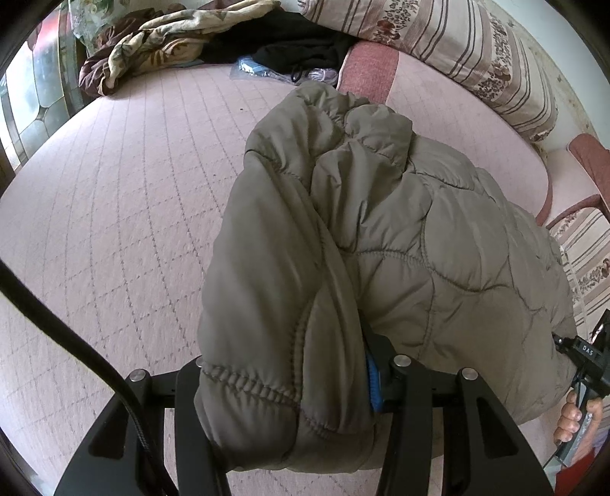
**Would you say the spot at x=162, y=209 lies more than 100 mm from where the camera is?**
yes

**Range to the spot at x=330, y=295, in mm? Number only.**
103

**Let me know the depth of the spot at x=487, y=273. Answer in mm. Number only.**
124

